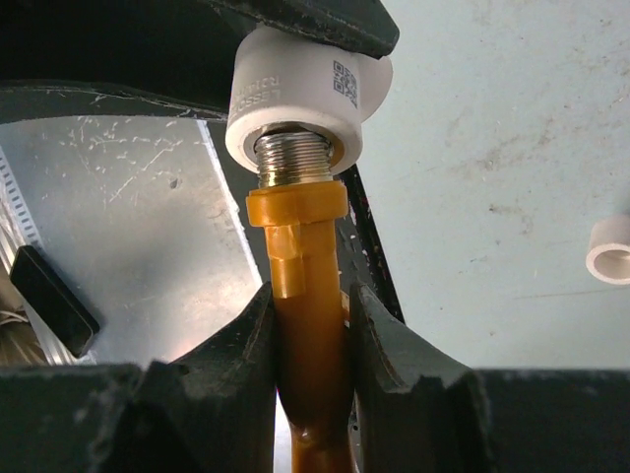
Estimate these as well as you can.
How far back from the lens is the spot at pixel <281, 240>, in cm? 11.0 cm
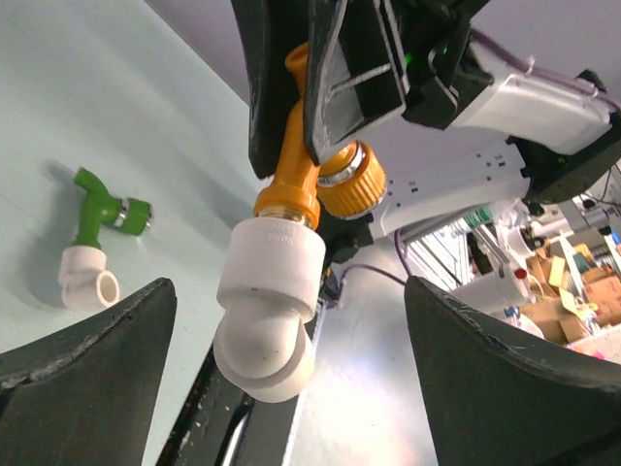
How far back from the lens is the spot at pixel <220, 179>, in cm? 59.9 cm
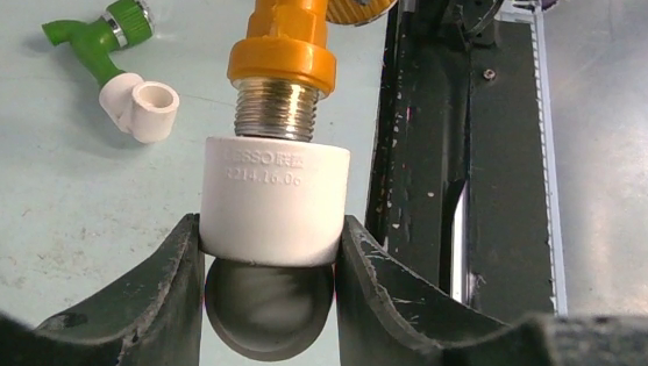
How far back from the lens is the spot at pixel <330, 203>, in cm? 11.9 cm
